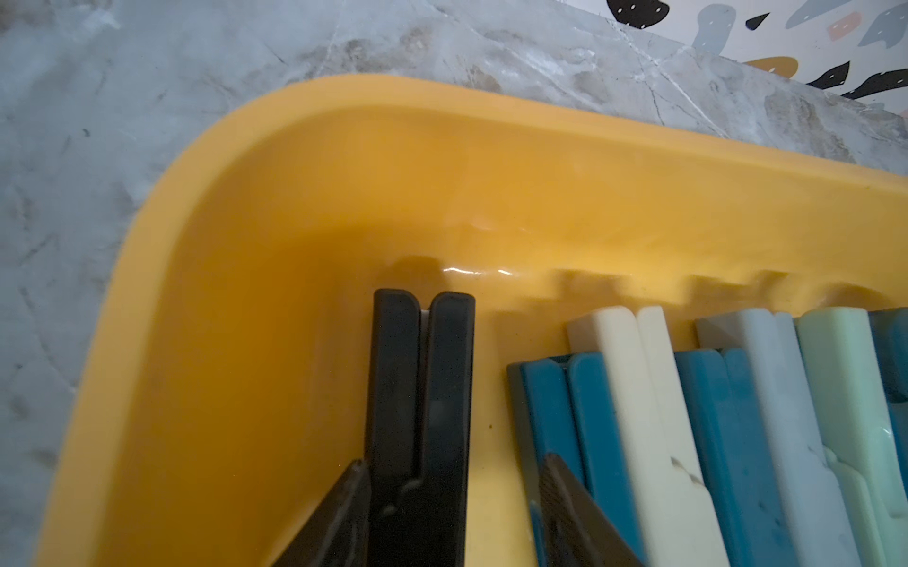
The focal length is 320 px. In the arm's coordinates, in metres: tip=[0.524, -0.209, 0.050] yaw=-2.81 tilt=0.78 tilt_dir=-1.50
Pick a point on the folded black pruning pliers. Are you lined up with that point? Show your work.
Folded black pruning pliers: pixel (420, 393)
Where the gripper would land if lowered straight down: (448, 475)
Error right in the picture ≈ -0.011 m
Error up in the picture ≈ 0.022 m
Picture right, in the arm's axes = (cos(yaw), sin(yaw)) = (cos(-2.81), sin(-2.81)) = (-0.946, -0.326)
Picture up, in the arm's axes = (-sin(yaw), cos(yaw)) = (0.326, -0.946)
Move = error right × picture right + error up × picture up = -0.011 × (-0.946, -0.326) + 0.022 × (0.326, -0.946) = (0.018, -0.017) m
Target = tip + move = (0.524, -0.209) + (0.018, -0.017) = (0.542, -0.226) m
Length of the move = √(0.018² + (-0.017)²) = 0.025 m
Lined up (within 0.02 m)? 0.025 ≥ 0.02, so no
